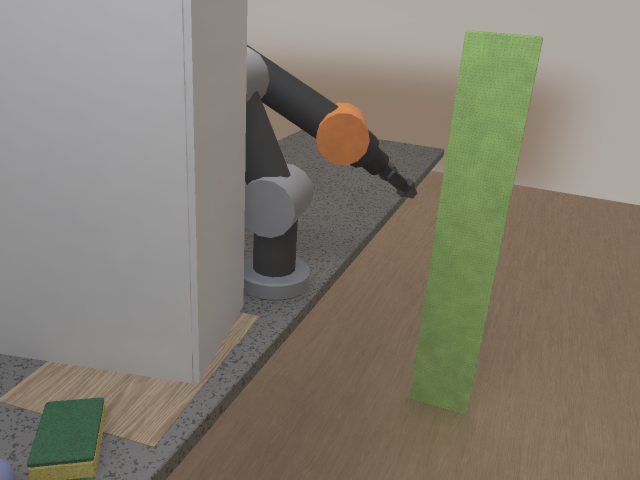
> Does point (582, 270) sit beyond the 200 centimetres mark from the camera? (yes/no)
yes
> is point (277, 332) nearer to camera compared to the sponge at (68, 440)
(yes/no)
no
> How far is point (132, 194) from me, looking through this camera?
73.3 centimetres
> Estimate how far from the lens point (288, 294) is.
106.7 centimetres
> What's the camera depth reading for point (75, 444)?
67.2 centimetres
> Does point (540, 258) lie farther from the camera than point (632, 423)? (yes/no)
yes
